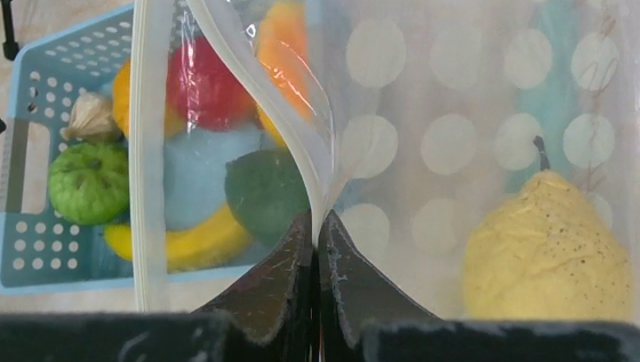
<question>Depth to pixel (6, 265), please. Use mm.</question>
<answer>Approx. 389 millimetres</answer>
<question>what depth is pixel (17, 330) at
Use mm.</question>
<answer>Approx. 34 millimetres</answer>
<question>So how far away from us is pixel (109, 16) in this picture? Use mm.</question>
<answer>Approx. 381 millimetres</answer>
